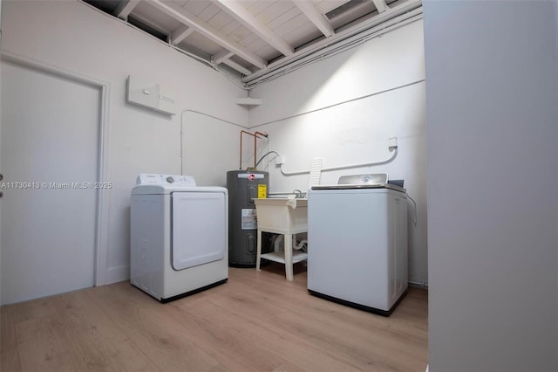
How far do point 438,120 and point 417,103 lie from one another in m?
1.63

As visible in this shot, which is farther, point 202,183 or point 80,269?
point 202,183

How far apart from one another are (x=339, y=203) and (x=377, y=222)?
27cm

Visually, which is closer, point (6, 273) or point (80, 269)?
point (6, 273)

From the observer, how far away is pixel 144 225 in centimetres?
177

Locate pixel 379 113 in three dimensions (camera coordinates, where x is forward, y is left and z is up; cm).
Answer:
(213, -96, 69)

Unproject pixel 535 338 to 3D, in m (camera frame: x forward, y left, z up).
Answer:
(0.48, -0.56, -0.33)

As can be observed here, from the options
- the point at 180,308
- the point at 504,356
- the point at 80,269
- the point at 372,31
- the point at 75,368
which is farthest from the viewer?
the point at 372,31

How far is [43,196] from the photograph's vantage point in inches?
66.4

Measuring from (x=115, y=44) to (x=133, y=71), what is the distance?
0.23 m

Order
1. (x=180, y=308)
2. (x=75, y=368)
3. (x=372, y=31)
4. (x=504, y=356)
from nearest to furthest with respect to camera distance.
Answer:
1. (x=504, y=356)
2. (x=75, y=368)
3. (x=180, y=308)
4. (x=372, y=31)

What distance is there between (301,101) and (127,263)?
2.52m

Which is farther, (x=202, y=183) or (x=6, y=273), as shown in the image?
(x=202, y=183)

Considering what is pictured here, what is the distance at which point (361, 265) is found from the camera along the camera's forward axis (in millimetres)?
1459

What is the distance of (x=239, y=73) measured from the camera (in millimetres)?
3256

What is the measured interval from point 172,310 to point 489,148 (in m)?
1.79

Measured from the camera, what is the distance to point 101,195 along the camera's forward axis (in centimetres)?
192

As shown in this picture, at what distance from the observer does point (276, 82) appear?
9.87 feet

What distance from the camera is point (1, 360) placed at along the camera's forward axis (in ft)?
3.25

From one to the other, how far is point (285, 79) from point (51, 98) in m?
2.31

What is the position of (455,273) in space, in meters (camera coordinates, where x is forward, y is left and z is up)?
(0.57, -0.45, -0.22)

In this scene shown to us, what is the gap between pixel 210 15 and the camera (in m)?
2.17

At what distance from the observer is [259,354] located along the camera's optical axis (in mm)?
1045
